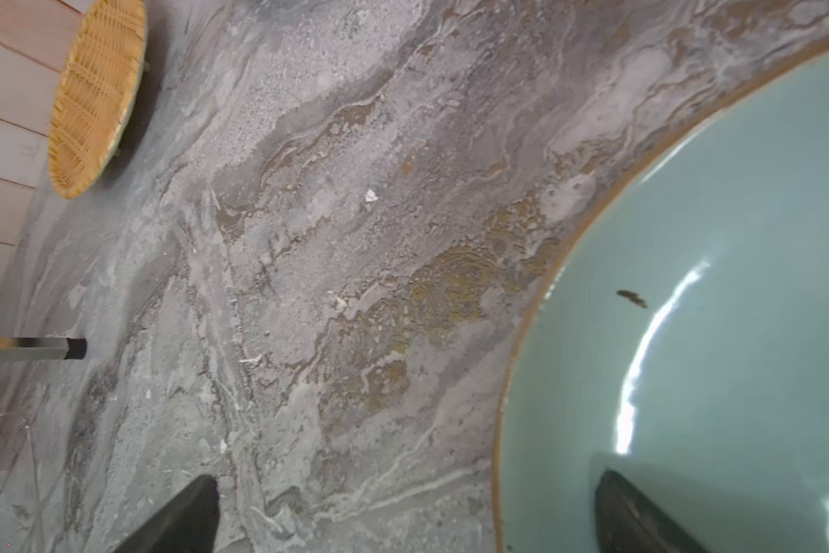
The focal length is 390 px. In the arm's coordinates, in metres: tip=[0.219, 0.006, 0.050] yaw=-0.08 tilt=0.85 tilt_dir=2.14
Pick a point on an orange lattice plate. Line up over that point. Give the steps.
Orange lattice plate: pixel (99, 81)
Where the gripper would land: (473, 455)
Offset right in the picture ~ -0.351 m
Offset up in the picture ~ 0.261 m
Picture right, in the arm's axes = (cos(yaw), sin(yaw)) = (cos(-0.08), sin(-0.08)) = (0.997, -0.080)
Picture up, in the arm's axes = (-sin(yaw), cos(yaw)) = (0.080, 0.997)
Move = offset right * picture right + offset up * picture up = -0.351 * (0.997, -0.080) + 0.261 * (0.080, 0.997) = (-0.329, 0.288) m
Target = tip + move = (0.219, 0.006) + (-0.329, 0.288) = (-0.110, 0.294) m
Length of the move = sqrt((-0.329)**2 + 0.288**2) = 0.437 m
Lined up before moving (within 0.02 m)? 0.437 >= 0.02, so no
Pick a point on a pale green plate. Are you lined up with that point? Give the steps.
Pale green plate: pixel (779, 398)
Where the gripper would land: (473, 455)
Offset right in the picture ~ 0.076 m
Offset up in the picture ~ 0.022 m
Picture right, in the arm's axes = (cos(yaw), sin(yaw)) = (cos(-0.08), sin(-0.08)) = (0.997, -0.080)
Picture up, in the arm's axes = (-sin(yaw), cos(yaw)) = (0.080, 0.997)
Move = offset right * picture right + offset up * picture up = 0.076 * (0.997, -0.080) + 0.022 * (0.080, 0.997) = (0.078, 0.016) m
Target = tip + move = (0.219, 0.006) + (0.078, 0.016) = (0.297, 0.022) m
Length of the move = sqrt(0.078**2 + 0.016**2) = 0.080 m
Lined up (within 0.02 m)? 0.080 >= 0.02, so no
